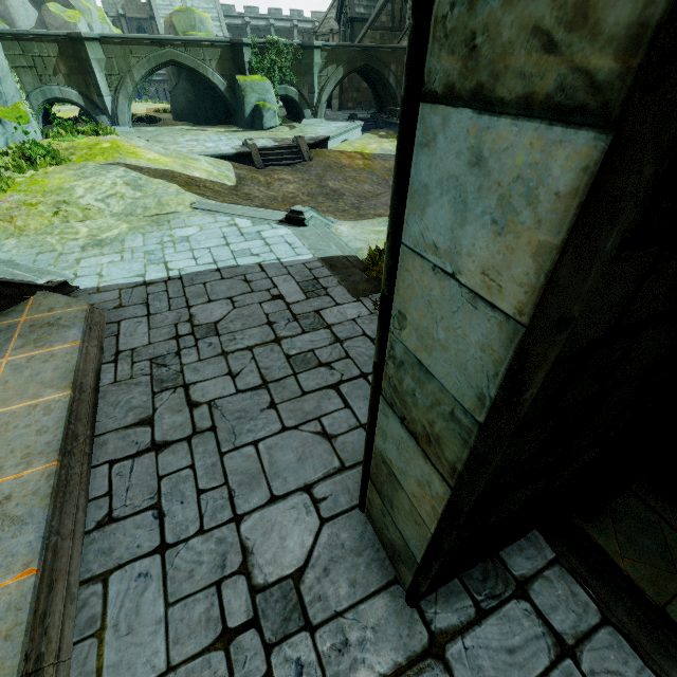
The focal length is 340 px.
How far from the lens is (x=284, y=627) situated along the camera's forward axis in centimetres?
286

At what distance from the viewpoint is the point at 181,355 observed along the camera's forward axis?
5484 mm

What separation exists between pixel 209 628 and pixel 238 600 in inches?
10.9

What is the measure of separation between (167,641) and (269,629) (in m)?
0.82

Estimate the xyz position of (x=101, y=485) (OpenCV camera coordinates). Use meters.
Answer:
(-2.66, 1.64, 3.79)

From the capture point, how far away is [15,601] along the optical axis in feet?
8.98

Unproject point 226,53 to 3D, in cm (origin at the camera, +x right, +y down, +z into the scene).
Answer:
(-763, -1950, 2316)

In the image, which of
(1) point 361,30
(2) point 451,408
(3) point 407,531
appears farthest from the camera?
(1) point 361,30

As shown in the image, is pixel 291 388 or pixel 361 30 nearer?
pixel 291 388

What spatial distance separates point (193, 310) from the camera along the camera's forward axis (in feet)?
21.3

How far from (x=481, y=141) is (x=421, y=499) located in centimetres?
208

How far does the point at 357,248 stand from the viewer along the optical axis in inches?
404

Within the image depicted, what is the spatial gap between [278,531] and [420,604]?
1460 millimetres

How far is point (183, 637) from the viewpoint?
9.19ft

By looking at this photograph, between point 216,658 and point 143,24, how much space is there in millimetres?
67588

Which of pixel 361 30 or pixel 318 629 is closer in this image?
pixel 318 629

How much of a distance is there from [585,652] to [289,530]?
268cm

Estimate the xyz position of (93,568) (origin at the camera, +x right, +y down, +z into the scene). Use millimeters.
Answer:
(-2293, 2155, 3170)

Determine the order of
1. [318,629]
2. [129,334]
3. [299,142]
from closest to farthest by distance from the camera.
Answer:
[318,629] < [129,334] < [299,142]

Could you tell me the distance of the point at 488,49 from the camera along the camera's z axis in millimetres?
1035

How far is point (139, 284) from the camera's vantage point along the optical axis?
23.7ft

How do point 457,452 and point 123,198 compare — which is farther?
point 123,198

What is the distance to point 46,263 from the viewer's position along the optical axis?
7.90 metres
